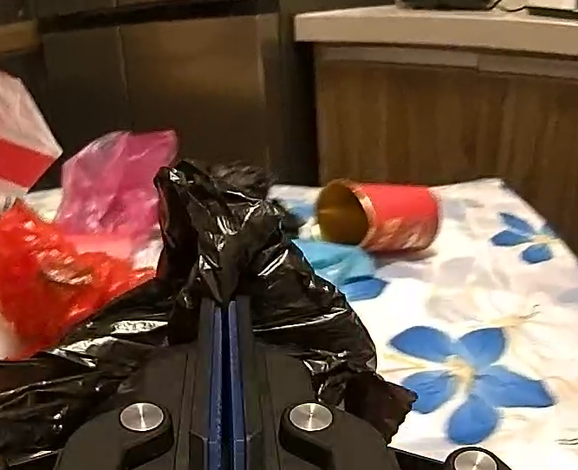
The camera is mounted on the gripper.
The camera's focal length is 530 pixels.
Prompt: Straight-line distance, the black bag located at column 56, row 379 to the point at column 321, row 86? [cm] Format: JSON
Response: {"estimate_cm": 94}

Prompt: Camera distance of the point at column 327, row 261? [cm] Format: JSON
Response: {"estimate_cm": 35}

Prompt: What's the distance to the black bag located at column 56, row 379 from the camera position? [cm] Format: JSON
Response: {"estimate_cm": 12}

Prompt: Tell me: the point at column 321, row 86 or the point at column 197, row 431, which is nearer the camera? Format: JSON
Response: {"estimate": "point at column 197, row 431"}

